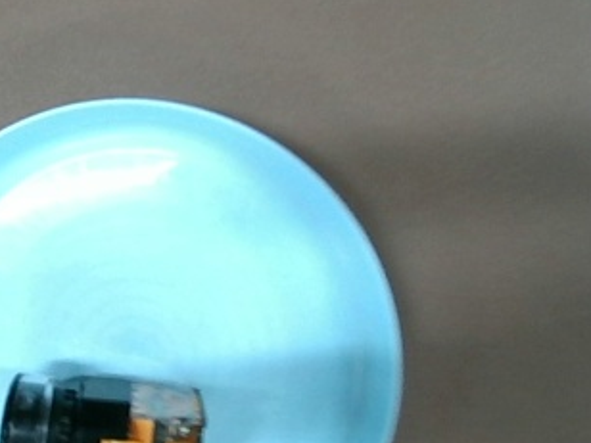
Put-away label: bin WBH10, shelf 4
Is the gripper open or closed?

Can't tell from this view

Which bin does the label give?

Bin WBH10

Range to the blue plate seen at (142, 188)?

~26 cm.

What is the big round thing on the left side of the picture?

It is a light blue plate.

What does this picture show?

A light blue plate sits on a brownish-grey surface, with a black, grey and orange object partly in view at the bottom left.

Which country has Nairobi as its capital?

Nairobi is the capital of Kenya.

